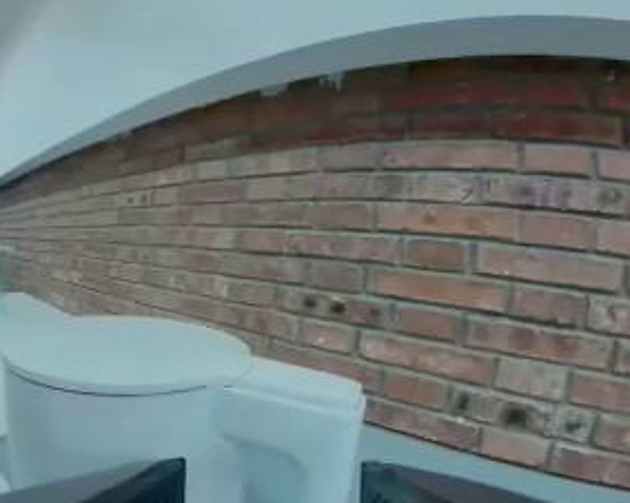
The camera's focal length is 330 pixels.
depth separation the white kettle at (120,411) to the spot at pixel (568,251) = 0.361 m.
the spot at pixel (231,275) depth (from camera) = 0.742 m.
the spot at pixel (371,289) observed depth = 0.595 m.
the spot at pixel (282,52) distance from lens = 0.577 m.
